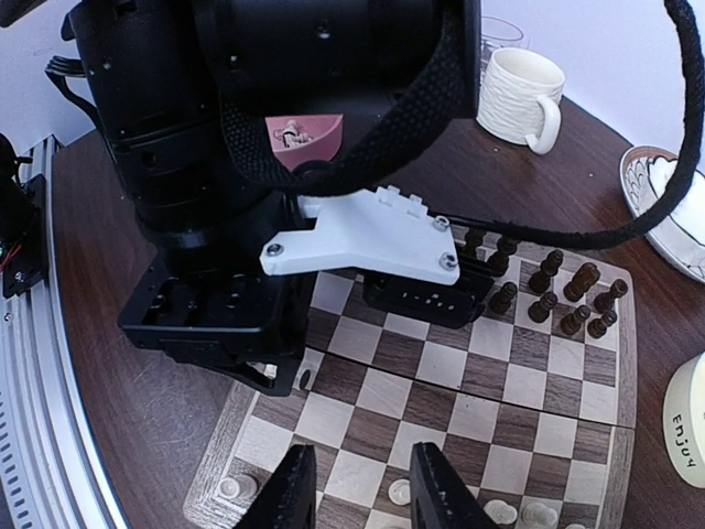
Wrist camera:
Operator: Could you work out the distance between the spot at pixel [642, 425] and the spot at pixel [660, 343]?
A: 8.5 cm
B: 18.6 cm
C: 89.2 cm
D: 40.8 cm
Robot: A
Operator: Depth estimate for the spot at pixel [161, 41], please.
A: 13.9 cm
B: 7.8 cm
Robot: B
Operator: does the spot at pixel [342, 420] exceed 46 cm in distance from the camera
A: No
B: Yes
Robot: A
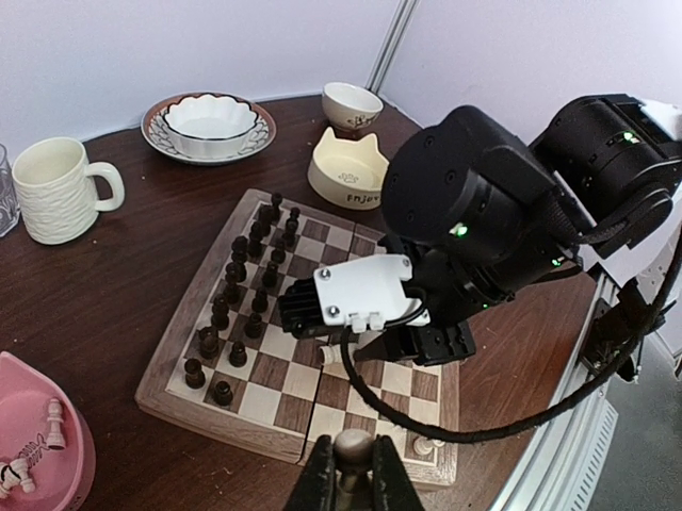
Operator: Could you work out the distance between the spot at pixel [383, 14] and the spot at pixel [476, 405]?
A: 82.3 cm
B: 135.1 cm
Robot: A
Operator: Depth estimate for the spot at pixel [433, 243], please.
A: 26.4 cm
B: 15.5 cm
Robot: B
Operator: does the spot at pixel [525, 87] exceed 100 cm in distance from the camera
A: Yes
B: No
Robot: B
